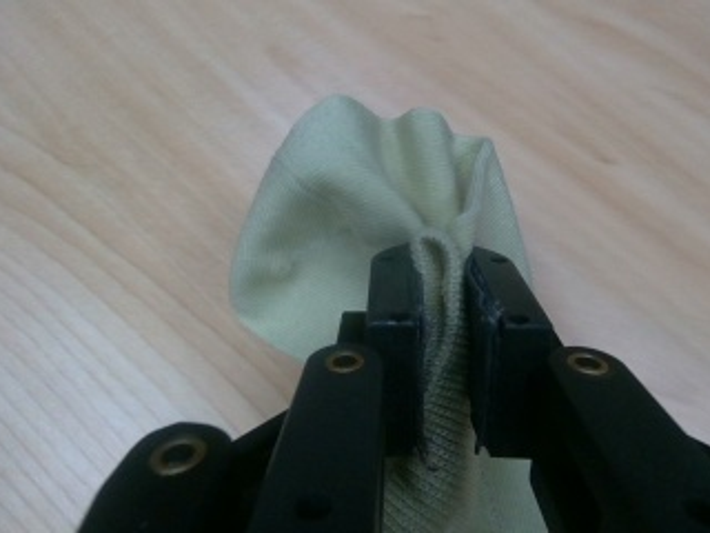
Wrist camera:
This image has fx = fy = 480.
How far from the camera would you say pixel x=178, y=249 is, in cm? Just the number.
18.1
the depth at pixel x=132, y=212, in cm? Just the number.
18.6
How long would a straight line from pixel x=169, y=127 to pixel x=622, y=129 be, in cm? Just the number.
18.9
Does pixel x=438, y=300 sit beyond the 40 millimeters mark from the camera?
yes
